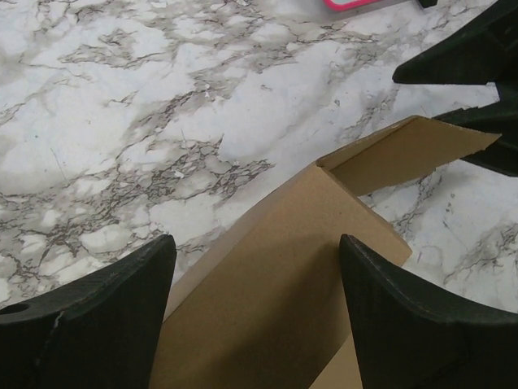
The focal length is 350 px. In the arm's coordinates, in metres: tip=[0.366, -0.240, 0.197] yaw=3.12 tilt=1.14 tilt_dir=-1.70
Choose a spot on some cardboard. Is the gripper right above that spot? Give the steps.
Cardboard: at (256, 331)
Going straight down, the gripper lands at: (256, 242)
Offset right in the picture ~ 0.000 m
Offset up in the picture ~ -0.035 m
Picture right, in the arm's axes = (cos(yaw), sin(yaw)) = (cos(3.12), sin(3.12)) = (-1.000, 0.022)
Picture up, in the arm's axes = (-sin(yaw), cos(yaw)) = (-0.022, -1.000)
Move = offset right * picture right + offset up * picture up = 0.000 * (-1.000, 0.022) + (-0.035) * (-0.022, -1.000) = (0.001, 0.035) m
Goal = tip + move = (0.366, -0.240) + (0.001, 0.035) = (0.367, -0.205) m
Length of the move = sqrt(0.001**2 + 0.035**2) = 0.035 m
Lined up (within 0.02 m)? 0.035 >= 0.02, so no
